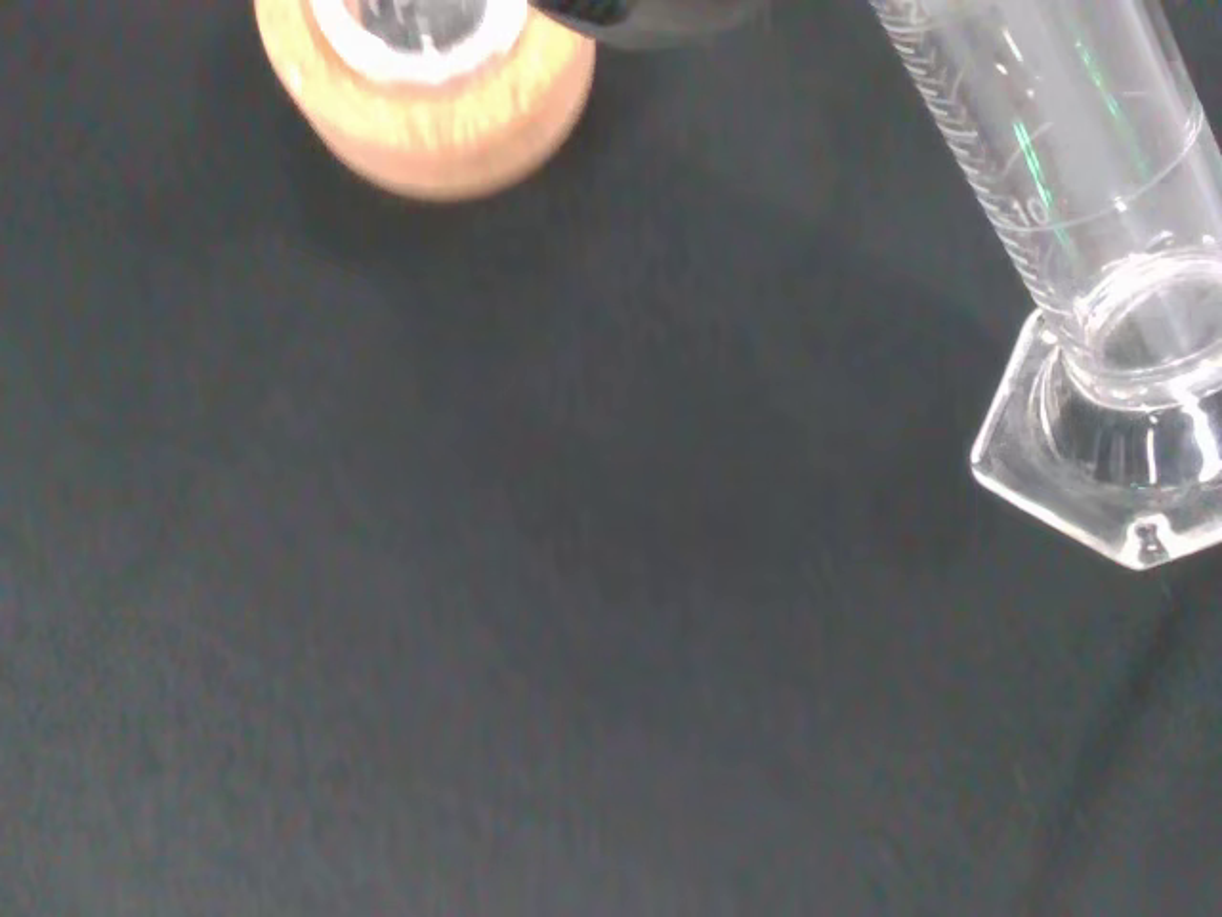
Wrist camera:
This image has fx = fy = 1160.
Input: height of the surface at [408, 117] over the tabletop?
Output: 0.029 m
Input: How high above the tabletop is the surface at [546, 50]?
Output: 0.029 m
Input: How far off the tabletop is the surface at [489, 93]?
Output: 0.029 m
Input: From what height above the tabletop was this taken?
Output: 0.294 m
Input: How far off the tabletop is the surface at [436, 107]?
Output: 0.029 m
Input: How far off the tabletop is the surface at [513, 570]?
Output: 0.000 m
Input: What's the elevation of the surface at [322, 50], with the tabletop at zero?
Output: 0.032 m
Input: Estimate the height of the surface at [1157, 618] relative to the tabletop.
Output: 0.000 m
